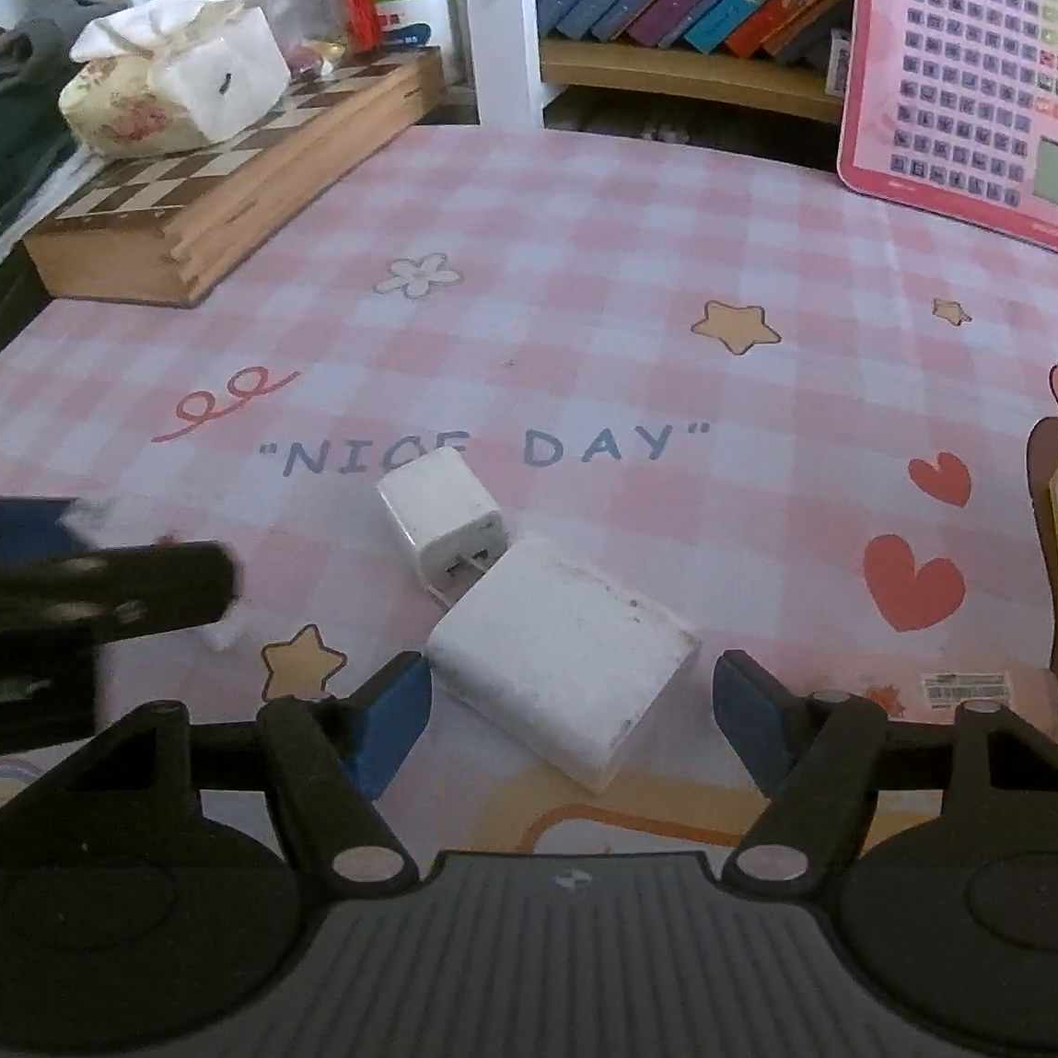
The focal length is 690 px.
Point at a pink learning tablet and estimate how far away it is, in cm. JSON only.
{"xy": [1034, 88], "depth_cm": 27.6}
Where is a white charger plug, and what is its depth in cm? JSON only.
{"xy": [446, 517], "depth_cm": 17.4}
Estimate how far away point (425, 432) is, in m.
0.229
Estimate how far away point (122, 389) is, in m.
0.256
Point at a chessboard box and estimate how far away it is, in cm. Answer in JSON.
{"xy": [155, 230], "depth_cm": 25.8}
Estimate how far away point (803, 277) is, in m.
0.284
